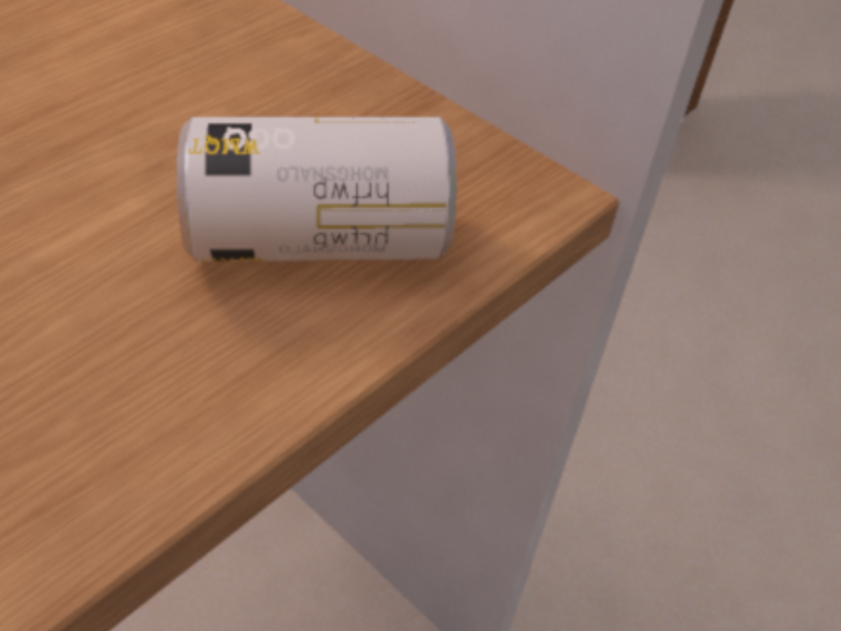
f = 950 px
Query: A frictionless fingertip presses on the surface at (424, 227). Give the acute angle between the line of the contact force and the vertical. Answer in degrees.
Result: 82
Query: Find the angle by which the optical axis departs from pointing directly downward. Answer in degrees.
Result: 43
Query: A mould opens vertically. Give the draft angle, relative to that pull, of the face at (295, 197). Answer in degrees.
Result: 34
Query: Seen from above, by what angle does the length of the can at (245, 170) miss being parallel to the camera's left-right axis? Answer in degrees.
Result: 5
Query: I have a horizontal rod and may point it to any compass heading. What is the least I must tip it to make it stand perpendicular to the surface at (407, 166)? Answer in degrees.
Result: 57
